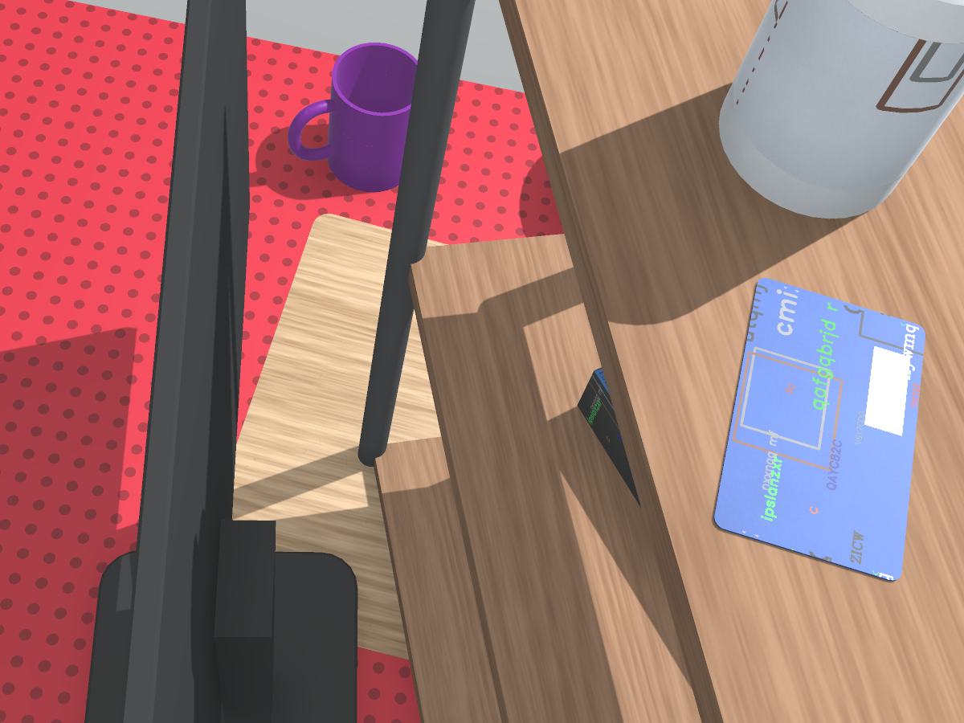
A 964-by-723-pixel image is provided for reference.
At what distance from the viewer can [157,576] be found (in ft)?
1.09

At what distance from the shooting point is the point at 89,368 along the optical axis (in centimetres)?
91.8

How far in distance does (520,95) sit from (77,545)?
1.732 feet

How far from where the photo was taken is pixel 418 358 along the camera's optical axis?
3.154 feet

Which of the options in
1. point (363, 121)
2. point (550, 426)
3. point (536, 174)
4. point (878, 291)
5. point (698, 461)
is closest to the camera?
point (698, 461)

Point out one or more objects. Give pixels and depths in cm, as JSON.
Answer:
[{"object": "mug", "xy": [359, 132], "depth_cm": 96.4}]

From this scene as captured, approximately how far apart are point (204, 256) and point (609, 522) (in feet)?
0.88

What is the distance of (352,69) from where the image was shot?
98.9cm

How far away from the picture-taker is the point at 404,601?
0.85 metres

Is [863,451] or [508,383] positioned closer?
[863,451]

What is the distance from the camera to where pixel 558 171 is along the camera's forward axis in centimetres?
40.6

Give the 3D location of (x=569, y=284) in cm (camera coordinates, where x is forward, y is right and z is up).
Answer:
(68.7, 4.8, 4.2)

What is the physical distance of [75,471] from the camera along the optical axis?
87.9 centimetres

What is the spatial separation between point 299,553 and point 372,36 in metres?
0.70

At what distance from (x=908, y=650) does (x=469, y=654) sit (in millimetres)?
531

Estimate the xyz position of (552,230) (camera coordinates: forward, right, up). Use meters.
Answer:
(1.037, 0.057, 0.107)

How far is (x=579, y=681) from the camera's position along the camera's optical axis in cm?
58.4

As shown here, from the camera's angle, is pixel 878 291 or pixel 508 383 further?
pixel 508 383
